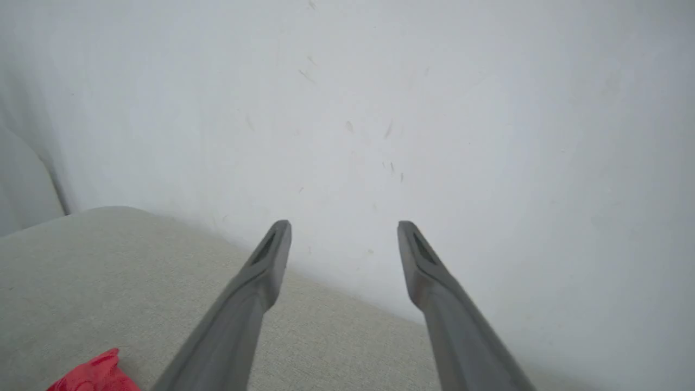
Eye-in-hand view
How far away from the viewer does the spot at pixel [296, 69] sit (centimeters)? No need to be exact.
43 centimeters
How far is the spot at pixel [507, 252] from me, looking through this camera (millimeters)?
404 millimeters
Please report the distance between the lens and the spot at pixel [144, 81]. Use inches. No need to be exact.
21 inches
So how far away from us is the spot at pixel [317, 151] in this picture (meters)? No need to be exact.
0.46 meters
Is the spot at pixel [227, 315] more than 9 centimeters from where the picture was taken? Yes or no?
no
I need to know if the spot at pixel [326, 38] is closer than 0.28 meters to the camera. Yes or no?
no
